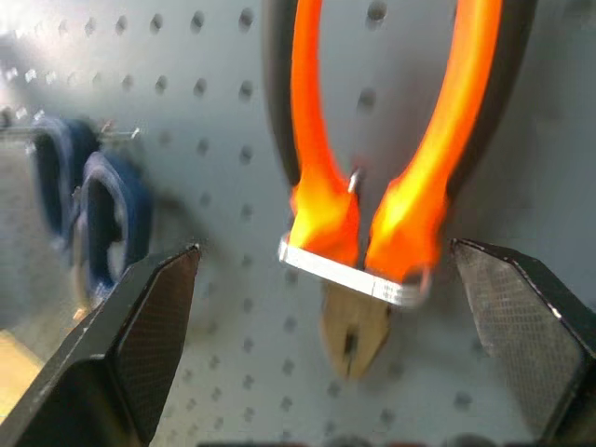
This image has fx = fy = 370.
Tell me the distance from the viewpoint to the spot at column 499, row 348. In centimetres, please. 8.1
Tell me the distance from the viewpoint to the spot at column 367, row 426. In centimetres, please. 15.3
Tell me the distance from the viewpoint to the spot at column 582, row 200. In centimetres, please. 9.8
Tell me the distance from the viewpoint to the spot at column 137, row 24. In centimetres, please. 16.1
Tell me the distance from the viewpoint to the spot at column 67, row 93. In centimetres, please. 20.7
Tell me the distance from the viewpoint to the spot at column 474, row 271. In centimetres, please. 9.1
